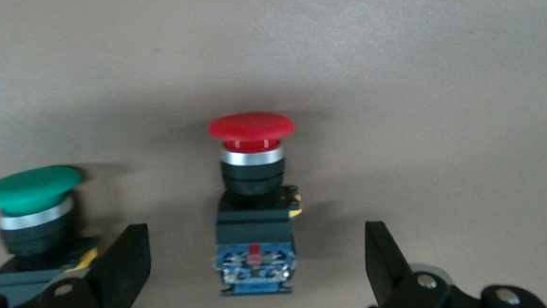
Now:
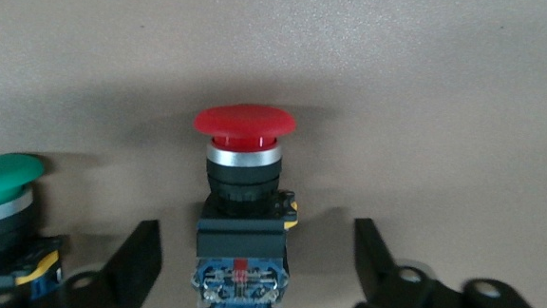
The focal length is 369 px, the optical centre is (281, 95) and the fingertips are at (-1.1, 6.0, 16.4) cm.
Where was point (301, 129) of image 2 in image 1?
[300, 131]
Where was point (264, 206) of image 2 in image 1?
[271, 198]
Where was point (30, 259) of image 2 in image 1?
[74, 255]
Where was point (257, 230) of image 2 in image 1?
[266, 219]
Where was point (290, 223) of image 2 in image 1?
[294, 212]
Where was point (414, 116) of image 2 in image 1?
[398, 114]
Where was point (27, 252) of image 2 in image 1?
[71, 249]
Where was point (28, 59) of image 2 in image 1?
[61, 84]
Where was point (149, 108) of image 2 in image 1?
[167, 120]
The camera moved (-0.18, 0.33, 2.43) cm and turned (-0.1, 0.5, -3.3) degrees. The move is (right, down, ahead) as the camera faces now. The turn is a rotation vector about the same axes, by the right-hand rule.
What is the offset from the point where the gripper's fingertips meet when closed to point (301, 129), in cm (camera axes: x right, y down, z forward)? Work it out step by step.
Same point in image 1: (300, 131)
Lens distortion: small
With the camera's turn undone = (300, 131) rotated by (0.1, -0.5, 3.3) degrees = (295, 131)
Shift in x = 295 - 301 = -6 px, too small to triangulate
Depth by eye ~ 16.4 cm
Right of the camera = (x - centre x) * depth / focal length = (301 - 281) * 16.4 / 369 = 0.9 cm
Down from the camera = (y - centre y) * depth / focal length = (129 - 95) * 16.4 / 369 = 1.5 cm
From the fingertips = (right, down, depth) - fingertips = (0.9, 1.5, 16.4) - (-1.1, 6.0, 16.4) = (2.0, -4.5, 0.0) cm
Between the fingers? no
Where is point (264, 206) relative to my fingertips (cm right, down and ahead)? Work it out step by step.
Same point in image 1: (271, 198)
Lens distortion: small
With the camera's turn undone = (271, 198) rotated by (0.1, -0.5, 3.3) degrees = (262, 197)
Shift in y = 197 - 206 = -9 px, too small to triangulate
Depth by eye ~ 14.6 cm
Right of the camera = (x - centre x) * depth / focal length = (264 - 281) * 14.6 / 369 = -0.7 cm
Down from the camera = (y - centre y) * depth / focal length = (206 - 95) * 14.6 / 369 = 4.4 cm
From the fingertips = (right, down, depth) - fingertips = (-0.7, 4.4, 14.6) - (-1.1, 6.0, 16.4) = (0.4, -1.6, -1.8) cm
Between the fingers? maybe
